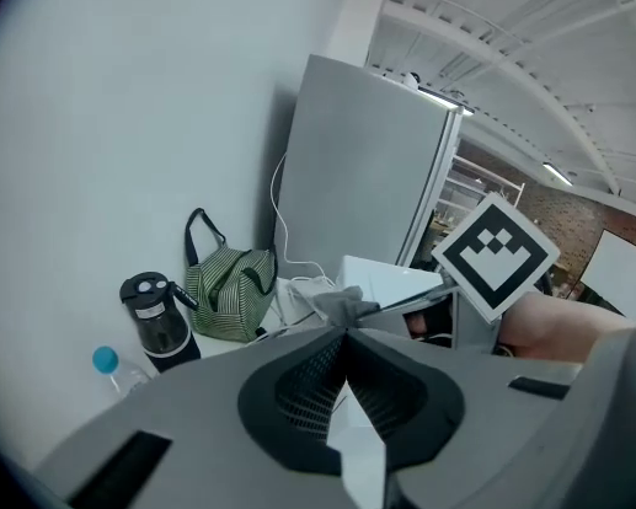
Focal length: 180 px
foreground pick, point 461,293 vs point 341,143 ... Point 461,293.
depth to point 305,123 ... 48.6 centimeters.
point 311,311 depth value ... 51.7 centimeters.
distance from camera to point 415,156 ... 50.3 centimeters.
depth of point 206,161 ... 36.1 centimeters.
